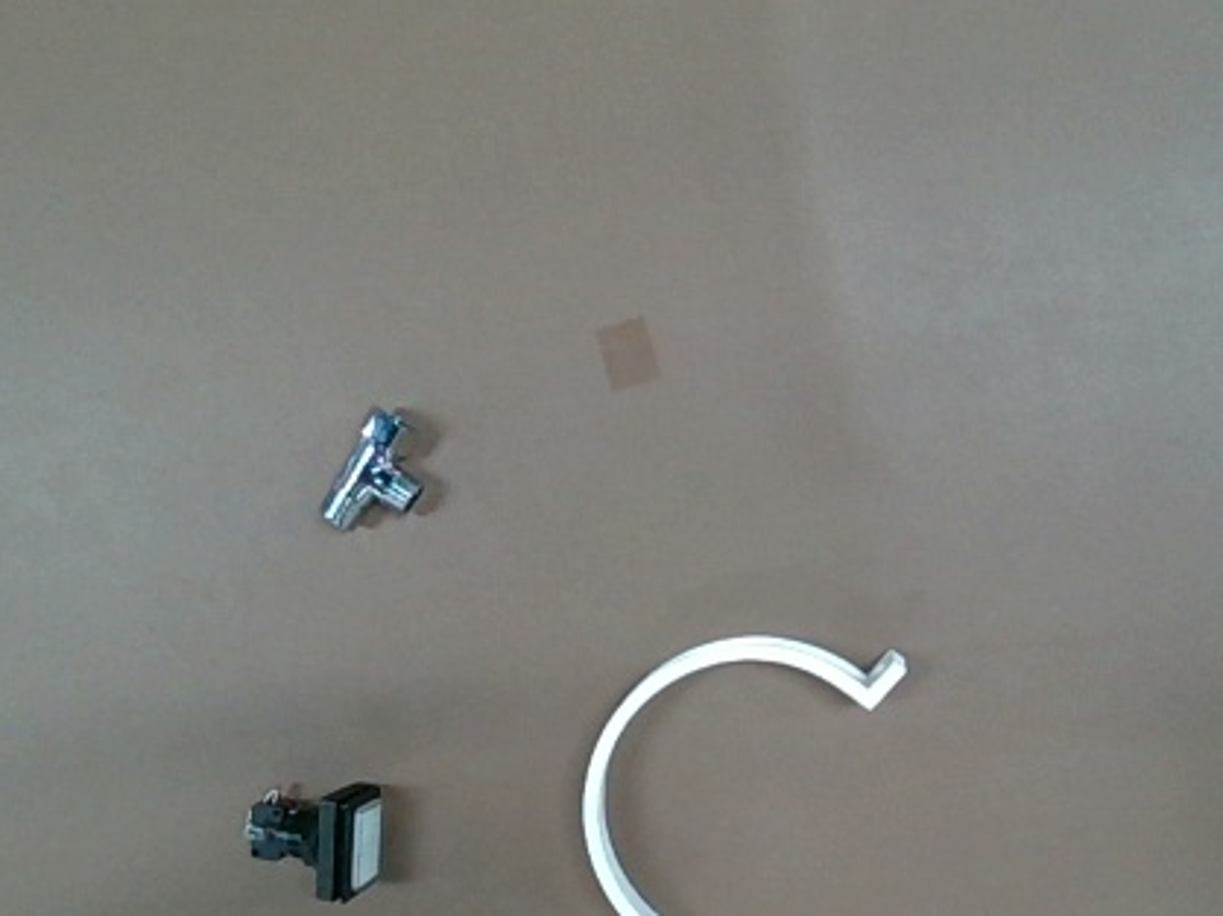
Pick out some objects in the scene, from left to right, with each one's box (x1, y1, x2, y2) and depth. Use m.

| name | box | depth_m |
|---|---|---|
| black electrical connector | [246, 784, 383, 901] | 0.524 |
| silver metal tee fitting | [322, 407, 424, 530] | 0.523 |

